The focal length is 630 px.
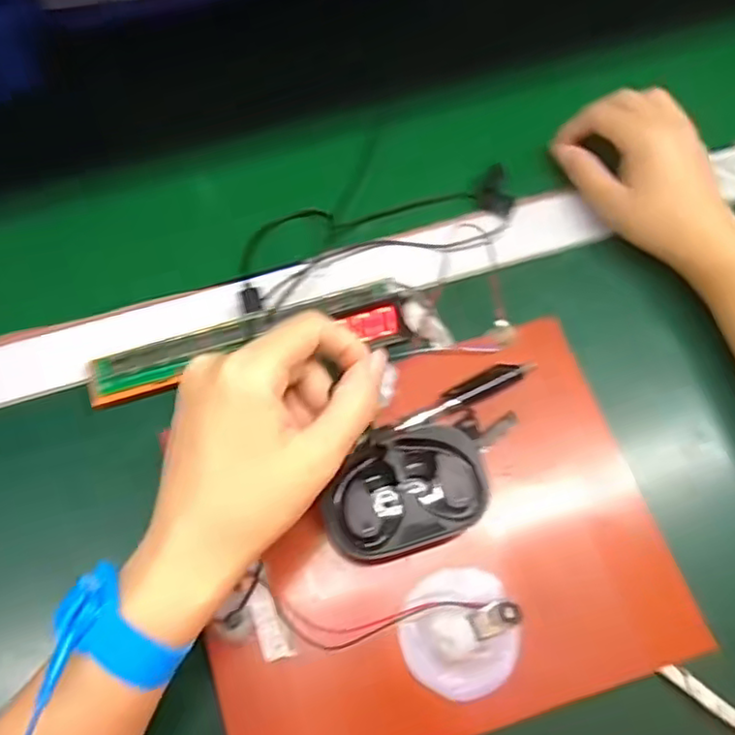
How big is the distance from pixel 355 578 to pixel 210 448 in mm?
139

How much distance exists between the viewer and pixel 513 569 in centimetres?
35.0

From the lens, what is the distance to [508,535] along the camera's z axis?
0.355 m

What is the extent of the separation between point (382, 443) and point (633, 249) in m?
0.220

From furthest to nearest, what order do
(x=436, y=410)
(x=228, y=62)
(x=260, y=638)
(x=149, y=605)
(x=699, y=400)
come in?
1. (x=228, y=62)
2. (x=699, y=400)
3. (x=436, y=410)
4. (x=260, y=638)
5. (x=149, y=605)

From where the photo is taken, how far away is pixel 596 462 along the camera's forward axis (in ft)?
1.198

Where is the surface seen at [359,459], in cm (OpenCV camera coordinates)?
(-0.5, 5.0, 33.8)

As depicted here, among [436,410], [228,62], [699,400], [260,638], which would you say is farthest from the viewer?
[228,62]

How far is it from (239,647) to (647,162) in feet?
1.217

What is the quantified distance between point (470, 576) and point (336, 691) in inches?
3.59

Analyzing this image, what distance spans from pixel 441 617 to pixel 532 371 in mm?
149

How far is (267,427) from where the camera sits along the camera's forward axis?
0.246 meters

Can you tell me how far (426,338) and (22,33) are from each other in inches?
14.66

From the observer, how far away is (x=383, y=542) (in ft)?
1.054

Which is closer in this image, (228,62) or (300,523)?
(300,523)

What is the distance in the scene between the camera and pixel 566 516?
0.357 metres

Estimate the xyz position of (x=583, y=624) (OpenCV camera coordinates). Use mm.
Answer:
(115, 138, 343)

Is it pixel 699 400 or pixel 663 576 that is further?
pixel 699 400

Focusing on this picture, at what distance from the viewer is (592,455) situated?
366 mm

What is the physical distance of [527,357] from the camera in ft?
1.251

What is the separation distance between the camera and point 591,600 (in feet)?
1.136

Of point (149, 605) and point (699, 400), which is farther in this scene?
point (699, 400)

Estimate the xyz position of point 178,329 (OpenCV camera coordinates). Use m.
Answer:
(-0.118, -0.023, 0.386)
